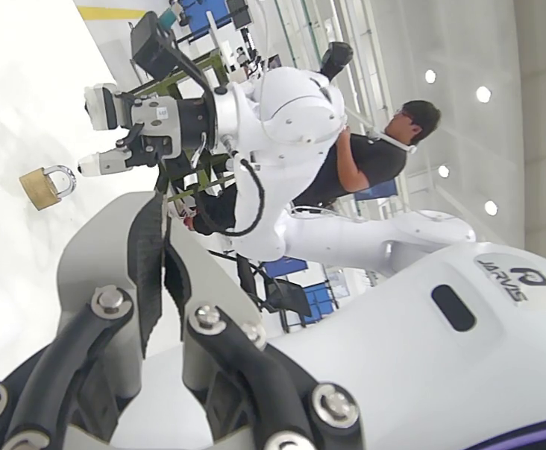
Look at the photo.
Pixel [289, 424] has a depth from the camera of 68 mm.
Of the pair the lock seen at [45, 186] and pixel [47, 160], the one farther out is pixel [47, 160].
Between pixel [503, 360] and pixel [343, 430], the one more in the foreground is pixel [343, 430].
